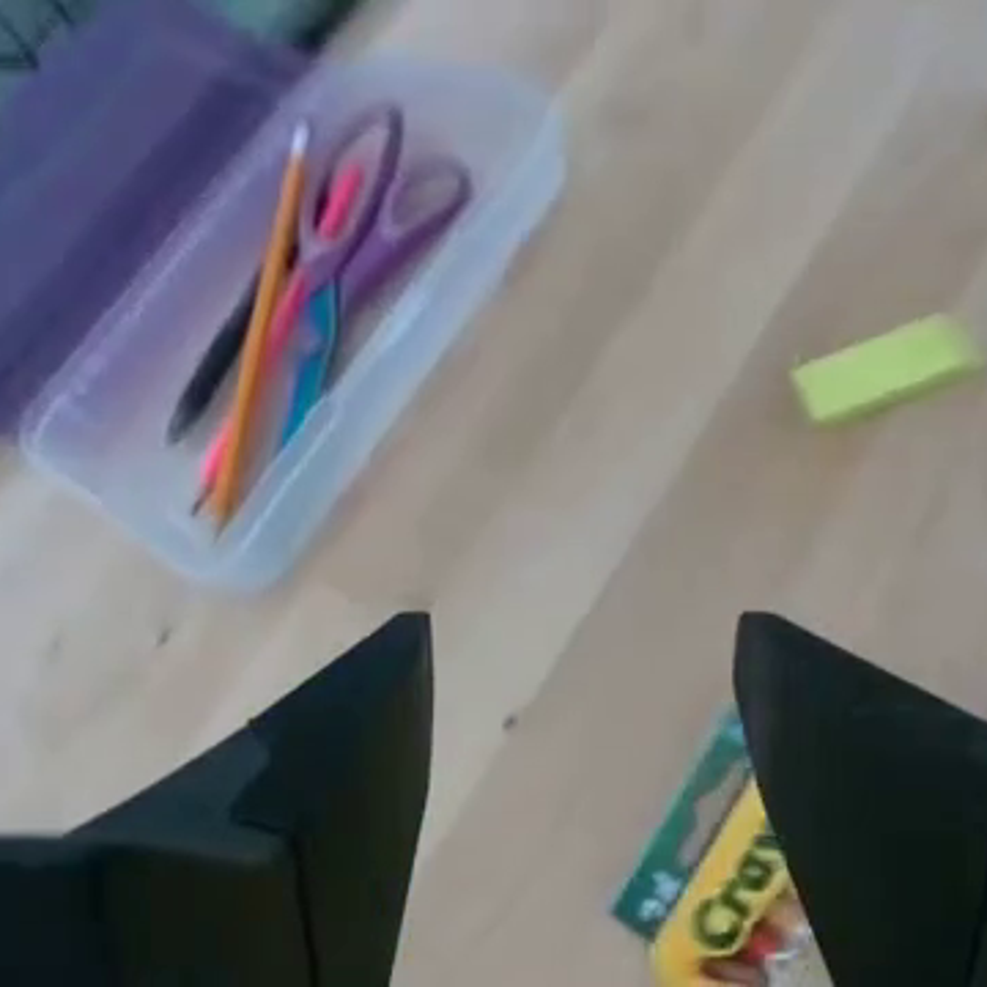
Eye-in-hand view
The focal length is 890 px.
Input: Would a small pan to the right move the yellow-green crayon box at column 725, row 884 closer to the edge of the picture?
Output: No
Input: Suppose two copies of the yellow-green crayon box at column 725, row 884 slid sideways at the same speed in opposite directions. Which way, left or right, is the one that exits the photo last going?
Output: Left
